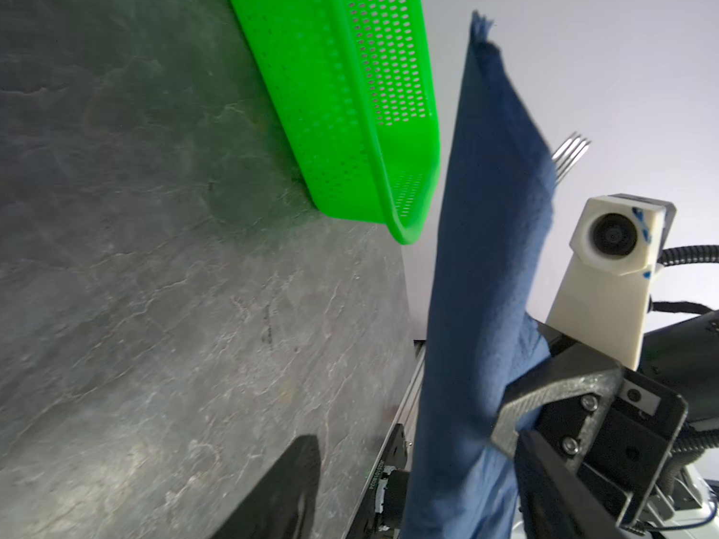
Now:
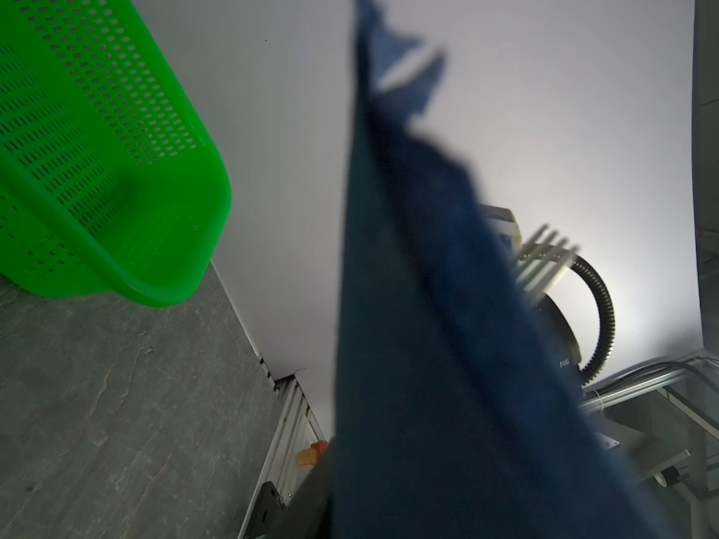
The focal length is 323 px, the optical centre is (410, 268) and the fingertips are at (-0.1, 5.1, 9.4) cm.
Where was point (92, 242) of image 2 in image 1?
[381, 161]
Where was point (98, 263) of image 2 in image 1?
[381, 177]
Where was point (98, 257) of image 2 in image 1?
[382, 172]
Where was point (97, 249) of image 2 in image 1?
[382, 166]
